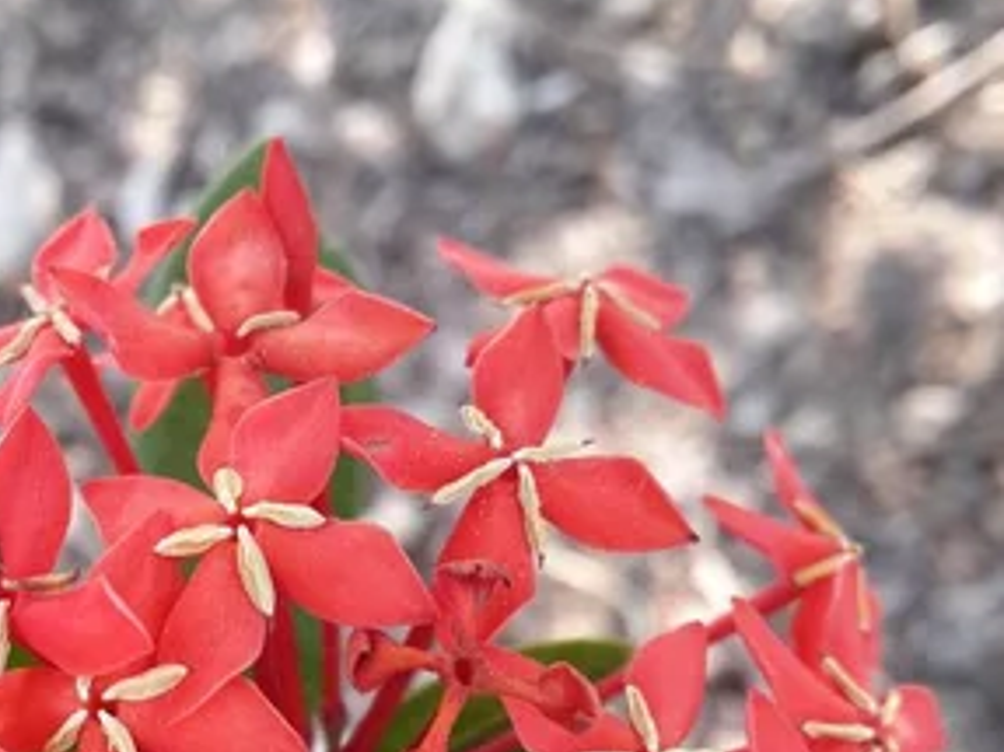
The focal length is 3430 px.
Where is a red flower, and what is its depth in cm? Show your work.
Location: (250, 309)
Edges: (78, 316), (428, 320)
Size in pixels = √((428 - 78)² + (320 - 316)²) = 350 px
True size ≈ 2.6 cm
Depth = focal length · true size / size in pixels = 3430 · 2.6 / 350 = 25.5 cm
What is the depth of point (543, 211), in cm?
44.1
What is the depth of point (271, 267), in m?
0.254
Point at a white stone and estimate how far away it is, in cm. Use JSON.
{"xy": [470, 71], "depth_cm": 44.6}
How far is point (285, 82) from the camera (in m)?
0.449
